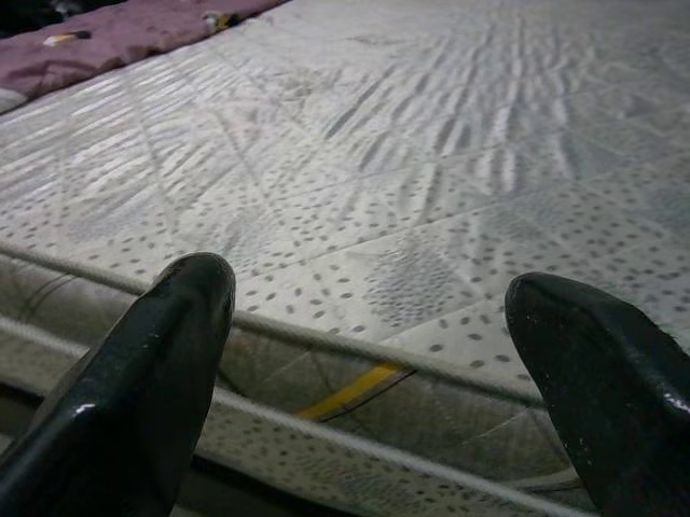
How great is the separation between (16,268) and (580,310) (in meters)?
0.454

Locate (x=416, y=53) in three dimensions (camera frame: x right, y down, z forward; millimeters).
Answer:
(135, -389, 830)

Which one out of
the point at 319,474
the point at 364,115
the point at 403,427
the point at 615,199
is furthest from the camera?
the point at 364,115

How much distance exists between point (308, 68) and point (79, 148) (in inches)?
16.04

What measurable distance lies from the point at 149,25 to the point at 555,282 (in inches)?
47.32

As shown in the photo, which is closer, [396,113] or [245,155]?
[245,155]

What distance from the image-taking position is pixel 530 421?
25.5 centimetres

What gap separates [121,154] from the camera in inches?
21.27

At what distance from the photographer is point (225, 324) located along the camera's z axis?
0.325 ft

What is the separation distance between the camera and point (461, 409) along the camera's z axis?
10.54 inches

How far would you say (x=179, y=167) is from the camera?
50.3 centimetres

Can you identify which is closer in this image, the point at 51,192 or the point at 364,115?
the point at 51,192

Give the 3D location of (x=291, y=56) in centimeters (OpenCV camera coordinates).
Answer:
(-10.6, -39.1, 85.0)

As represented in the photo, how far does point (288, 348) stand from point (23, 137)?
556 millimetres

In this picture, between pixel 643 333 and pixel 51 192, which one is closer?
pixel 643 333

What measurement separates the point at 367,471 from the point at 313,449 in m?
0.044

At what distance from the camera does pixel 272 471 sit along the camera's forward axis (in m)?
0.393

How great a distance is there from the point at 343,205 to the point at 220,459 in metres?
0.276

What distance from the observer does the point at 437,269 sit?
0.343 meters

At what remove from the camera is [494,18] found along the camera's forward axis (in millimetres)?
1047

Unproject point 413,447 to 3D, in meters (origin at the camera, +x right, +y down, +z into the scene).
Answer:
(0.044, 0.126, 0.287)

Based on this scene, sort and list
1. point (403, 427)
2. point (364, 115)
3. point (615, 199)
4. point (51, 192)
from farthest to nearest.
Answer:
point (364, 115) → point (51, 192) → point (615, 199) → point (403, 427)

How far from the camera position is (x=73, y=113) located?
666 mm
